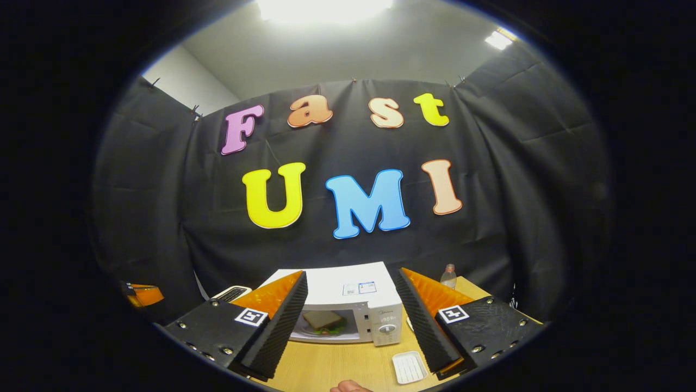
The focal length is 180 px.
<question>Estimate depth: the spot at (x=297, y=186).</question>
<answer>73.9 cm.</answer>
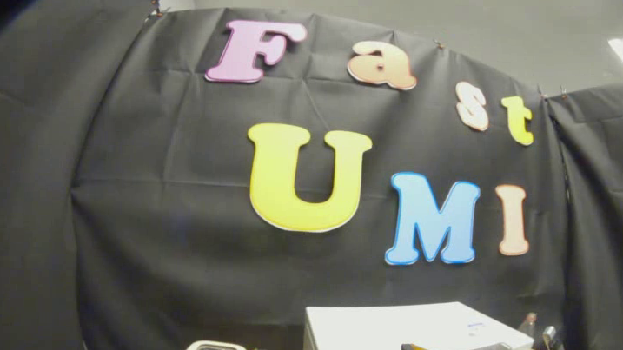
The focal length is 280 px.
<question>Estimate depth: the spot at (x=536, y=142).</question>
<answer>103.3 cm.</answer>
